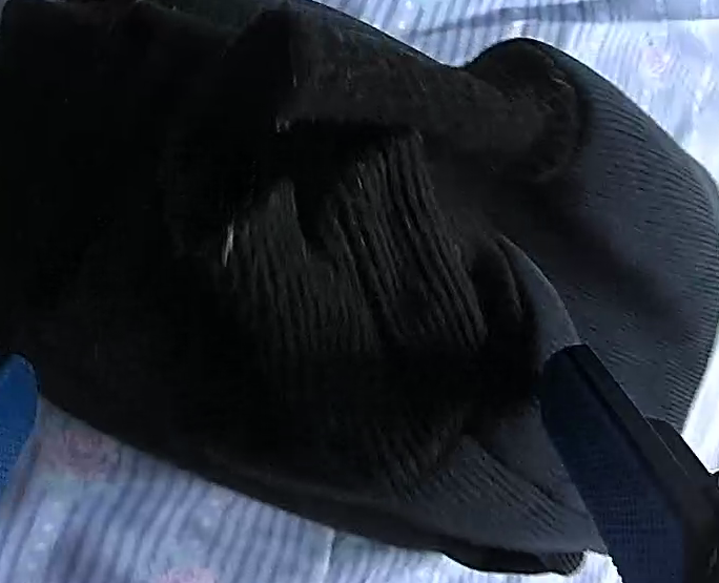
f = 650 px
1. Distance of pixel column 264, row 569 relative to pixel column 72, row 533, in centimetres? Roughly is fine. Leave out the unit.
8
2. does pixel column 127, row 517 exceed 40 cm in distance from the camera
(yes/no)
no
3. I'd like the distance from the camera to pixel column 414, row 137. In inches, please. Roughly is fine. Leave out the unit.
4
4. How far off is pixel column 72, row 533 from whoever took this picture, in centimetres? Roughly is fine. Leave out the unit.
20
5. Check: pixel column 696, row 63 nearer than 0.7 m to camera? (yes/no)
yes
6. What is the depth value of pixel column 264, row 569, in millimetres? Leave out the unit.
235
